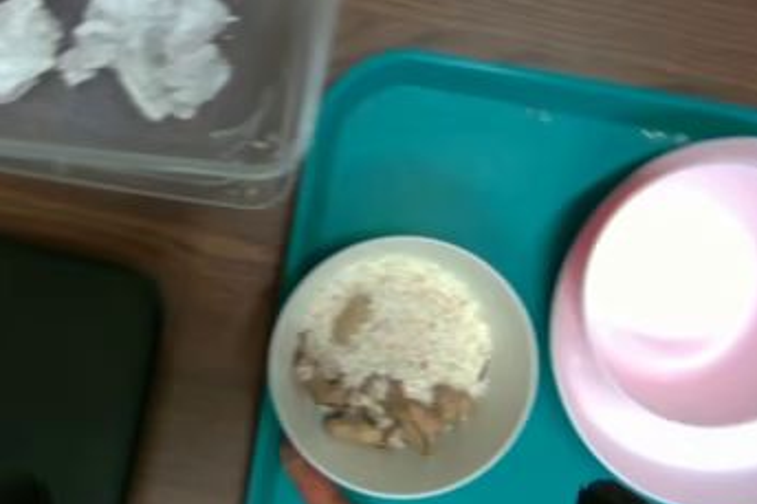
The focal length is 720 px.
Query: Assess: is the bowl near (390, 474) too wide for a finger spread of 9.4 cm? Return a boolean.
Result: true
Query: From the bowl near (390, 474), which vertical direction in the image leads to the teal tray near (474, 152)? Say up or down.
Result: up
